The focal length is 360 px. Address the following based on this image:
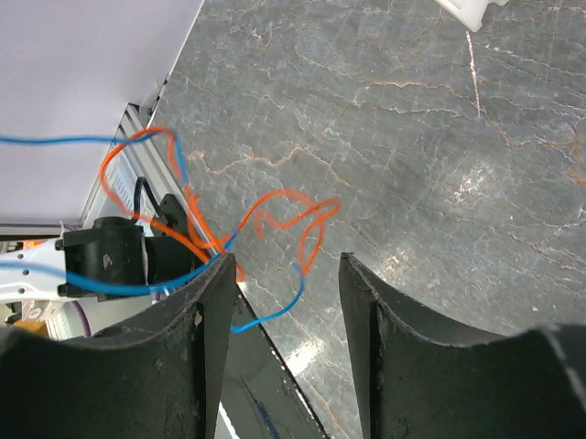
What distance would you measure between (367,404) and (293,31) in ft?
1.242

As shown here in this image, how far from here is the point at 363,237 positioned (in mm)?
320

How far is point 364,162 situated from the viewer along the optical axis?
320mm

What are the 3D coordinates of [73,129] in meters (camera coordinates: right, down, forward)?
(-0.365, -0.152, 0.595)

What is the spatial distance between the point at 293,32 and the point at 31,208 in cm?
58.5

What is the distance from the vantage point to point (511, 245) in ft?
0.808

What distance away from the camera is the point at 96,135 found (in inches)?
24.62

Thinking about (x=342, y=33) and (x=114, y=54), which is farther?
(x=114, y=54)

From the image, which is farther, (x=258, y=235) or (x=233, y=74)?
(x=233, y=74)

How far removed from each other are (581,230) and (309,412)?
0.278 metres

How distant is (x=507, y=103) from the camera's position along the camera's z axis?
0.819 feet

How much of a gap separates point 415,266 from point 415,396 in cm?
24.1

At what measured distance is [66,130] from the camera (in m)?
0.589

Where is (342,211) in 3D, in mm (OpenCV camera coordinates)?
(48, -8, 334)

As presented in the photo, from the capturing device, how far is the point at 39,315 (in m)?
0.741

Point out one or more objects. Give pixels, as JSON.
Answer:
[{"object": "orange cable", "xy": [202, 245]}]

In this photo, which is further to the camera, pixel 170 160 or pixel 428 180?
pixel 170 160

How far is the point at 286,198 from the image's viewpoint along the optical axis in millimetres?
379
